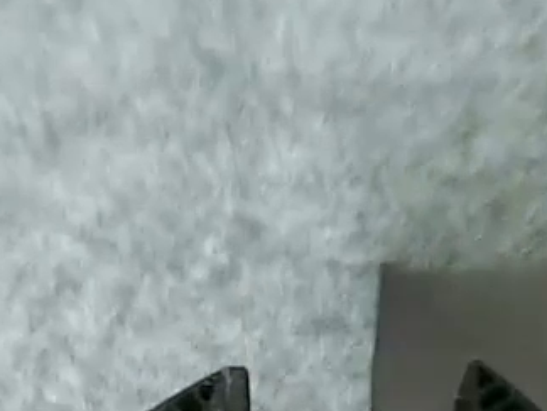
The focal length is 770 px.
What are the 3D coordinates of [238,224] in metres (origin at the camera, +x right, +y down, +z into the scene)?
(-0.007, 0.004, 0.162)

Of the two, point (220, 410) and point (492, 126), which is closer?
point (220, 410)

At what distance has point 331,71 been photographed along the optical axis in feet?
0.509

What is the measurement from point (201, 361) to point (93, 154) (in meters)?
0.050

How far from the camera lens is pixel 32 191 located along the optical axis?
16.0 centimetres

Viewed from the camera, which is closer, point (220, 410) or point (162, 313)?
point (220, 410)

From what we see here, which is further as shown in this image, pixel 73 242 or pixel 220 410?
pixel 73 242

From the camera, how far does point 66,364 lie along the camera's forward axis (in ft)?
0.546

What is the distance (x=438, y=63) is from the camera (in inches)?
6.07

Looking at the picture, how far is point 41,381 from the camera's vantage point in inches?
6.58

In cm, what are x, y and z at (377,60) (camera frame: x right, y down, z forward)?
(2.1, -2.9, 15.4)

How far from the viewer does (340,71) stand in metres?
0.155

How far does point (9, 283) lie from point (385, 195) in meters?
0.082

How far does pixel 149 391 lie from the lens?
168mm

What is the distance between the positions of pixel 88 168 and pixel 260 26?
0.045 meters

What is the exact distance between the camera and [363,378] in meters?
0.169

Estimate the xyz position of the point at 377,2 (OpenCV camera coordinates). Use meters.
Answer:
(0.020, -0.039, 0.152)

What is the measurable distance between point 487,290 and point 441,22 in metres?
0.056

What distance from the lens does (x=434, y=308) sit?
6.46 inches

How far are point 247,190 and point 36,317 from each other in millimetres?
53

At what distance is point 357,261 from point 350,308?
11 mm
